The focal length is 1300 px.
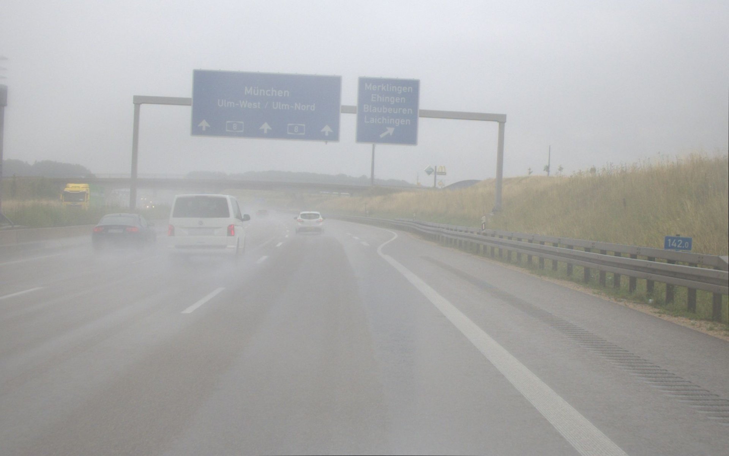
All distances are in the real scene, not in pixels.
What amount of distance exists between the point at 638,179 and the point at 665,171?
54cm

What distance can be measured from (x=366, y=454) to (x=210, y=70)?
7271 centimetres

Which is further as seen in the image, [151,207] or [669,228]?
[151,207]

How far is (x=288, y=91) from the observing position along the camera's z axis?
8000 cm

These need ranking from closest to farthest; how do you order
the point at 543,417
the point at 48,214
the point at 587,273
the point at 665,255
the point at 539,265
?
the point at 543,417
the point at 665,255
the point at 587,273
the point at 539,265
the point at 48,214

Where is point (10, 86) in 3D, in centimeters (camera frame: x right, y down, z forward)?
(-1208, -465, 4468)

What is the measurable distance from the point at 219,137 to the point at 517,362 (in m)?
67.5

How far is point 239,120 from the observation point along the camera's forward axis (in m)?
79.9

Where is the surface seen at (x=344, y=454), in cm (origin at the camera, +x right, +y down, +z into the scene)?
(-11, 146, 826)

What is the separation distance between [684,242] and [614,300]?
2.90 m

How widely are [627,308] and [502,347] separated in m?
6.15

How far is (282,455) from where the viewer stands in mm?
8132

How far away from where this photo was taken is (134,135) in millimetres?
79237

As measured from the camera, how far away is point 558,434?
29.7 feet

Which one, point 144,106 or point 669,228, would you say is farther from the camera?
point 144,106

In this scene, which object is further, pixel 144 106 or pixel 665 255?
pixel 144 106

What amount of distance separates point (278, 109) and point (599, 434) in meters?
71.6

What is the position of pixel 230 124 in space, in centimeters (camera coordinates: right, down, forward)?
(-810, -606, 7989)

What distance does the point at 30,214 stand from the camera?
47844 mm

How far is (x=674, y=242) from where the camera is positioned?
979 inches

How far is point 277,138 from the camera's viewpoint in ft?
262

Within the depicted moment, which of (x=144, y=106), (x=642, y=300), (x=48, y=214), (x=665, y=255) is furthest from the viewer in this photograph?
(x=144, y=106)

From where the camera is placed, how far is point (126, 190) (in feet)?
260
